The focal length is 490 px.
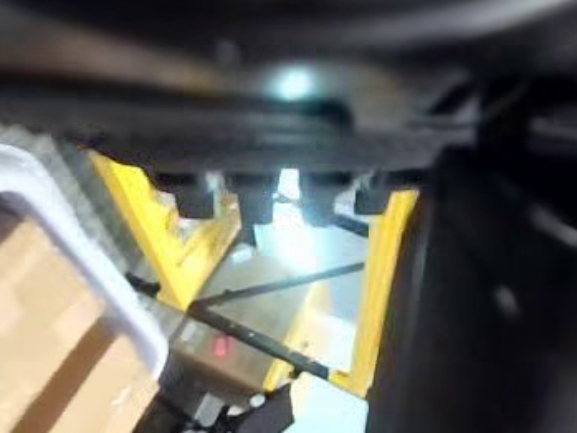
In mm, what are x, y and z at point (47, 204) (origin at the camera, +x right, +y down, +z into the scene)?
(-167, -7, 352)

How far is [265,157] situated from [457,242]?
0.038 meters

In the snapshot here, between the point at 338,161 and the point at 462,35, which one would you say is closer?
the point at 462,35

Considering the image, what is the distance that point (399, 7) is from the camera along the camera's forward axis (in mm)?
49

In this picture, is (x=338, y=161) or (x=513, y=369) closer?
(x=513, y=369)

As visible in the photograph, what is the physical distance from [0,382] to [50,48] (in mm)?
381

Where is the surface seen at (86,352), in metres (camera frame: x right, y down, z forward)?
(-0.175, 0.119, 0.428)

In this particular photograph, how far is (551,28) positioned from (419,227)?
24mm

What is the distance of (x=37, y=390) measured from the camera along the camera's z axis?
1.286 ft

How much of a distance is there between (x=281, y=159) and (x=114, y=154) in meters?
0.026

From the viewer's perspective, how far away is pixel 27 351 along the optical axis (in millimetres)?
368

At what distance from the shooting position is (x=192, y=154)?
0.078m

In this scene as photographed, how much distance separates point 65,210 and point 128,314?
0.134 metres

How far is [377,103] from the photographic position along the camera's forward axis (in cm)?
5.9

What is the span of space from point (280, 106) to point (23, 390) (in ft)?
1.329

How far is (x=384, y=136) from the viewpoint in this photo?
0.066 metres

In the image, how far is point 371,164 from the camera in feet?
0.264

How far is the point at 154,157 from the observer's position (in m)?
0.080

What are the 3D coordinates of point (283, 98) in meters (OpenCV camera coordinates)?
(-0.001, -0.013, 0.058)

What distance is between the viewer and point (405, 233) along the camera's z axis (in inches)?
2.40
